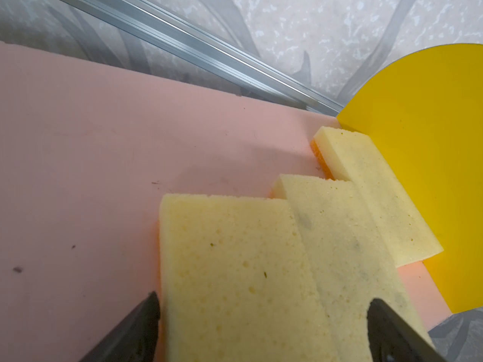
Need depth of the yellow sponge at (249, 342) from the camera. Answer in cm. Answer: 9.3
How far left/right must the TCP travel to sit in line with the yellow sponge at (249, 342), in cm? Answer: left by 0.4
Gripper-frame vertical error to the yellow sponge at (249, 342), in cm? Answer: down by 0.7
